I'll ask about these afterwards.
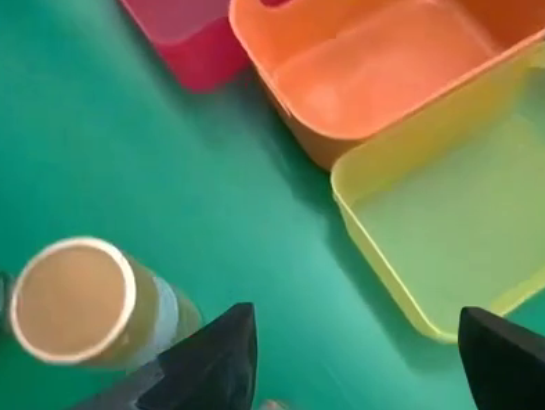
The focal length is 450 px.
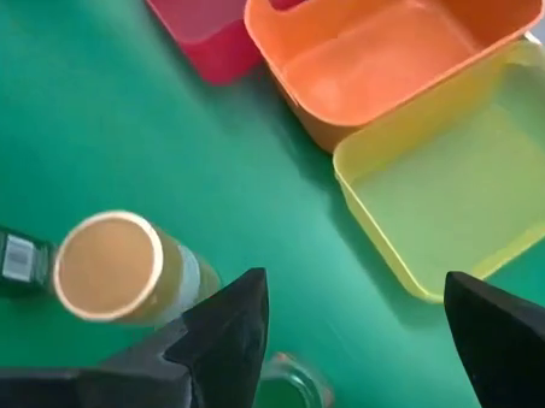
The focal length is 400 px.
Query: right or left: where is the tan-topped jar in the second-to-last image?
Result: Left
